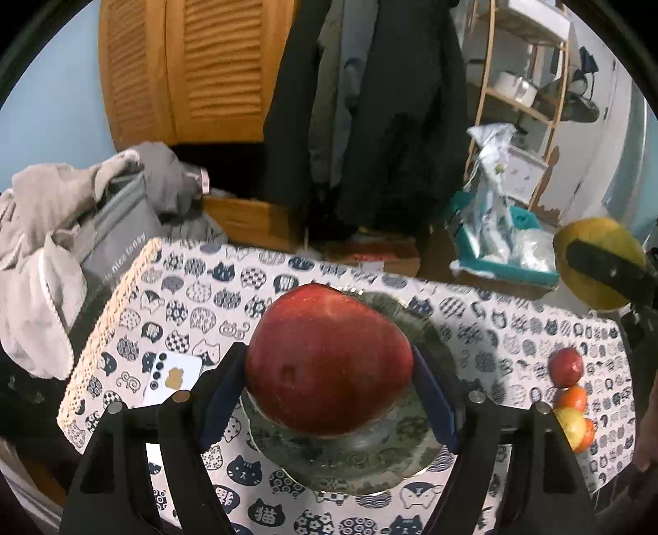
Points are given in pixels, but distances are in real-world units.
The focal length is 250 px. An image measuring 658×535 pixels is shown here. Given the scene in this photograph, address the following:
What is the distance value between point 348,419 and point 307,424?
15 mm

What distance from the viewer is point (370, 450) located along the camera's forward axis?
0.241m

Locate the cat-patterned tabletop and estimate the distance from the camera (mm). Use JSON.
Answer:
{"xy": [197, 304], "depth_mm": 342}

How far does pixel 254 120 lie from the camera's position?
541mm

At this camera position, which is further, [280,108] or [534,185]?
[534,185]

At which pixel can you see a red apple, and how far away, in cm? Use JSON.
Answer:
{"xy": [329, 362], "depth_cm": 8.3}

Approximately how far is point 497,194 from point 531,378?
1.281 feet

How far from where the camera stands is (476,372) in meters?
0.279

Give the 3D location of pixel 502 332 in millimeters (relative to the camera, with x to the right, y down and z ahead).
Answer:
(287, 90, 333)

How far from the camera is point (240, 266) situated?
38.3 cm

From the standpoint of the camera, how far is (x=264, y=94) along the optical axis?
484 mm

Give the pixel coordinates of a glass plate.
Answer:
(427,457)

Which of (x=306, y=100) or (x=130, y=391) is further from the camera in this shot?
(x=306, y=100)

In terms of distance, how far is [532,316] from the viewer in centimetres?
34.3

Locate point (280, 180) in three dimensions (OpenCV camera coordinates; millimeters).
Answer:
(-112, -231, 565)

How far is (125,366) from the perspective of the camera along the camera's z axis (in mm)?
261

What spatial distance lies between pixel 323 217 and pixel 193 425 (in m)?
0.778

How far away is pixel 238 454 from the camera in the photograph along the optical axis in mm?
225

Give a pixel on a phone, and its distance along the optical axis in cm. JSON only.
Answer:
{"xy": [172, 378], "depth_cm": 26.6}

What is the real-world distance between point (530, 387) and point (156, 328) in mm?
589

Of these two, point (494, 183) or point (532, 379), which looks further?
point (494, 183)
